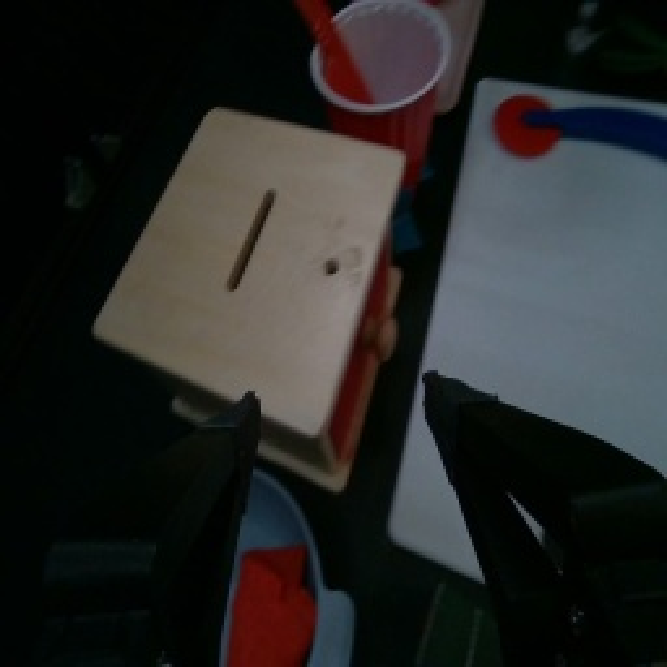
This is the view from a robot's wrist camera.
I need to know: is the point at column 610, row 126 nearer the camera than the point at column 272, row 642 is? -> No.
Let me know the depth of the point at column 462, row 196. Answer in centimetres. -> I'd say 39.6 cm.
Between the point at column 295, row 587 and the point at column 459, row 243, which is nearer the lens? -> The point at column 295, row 587 is nearer.
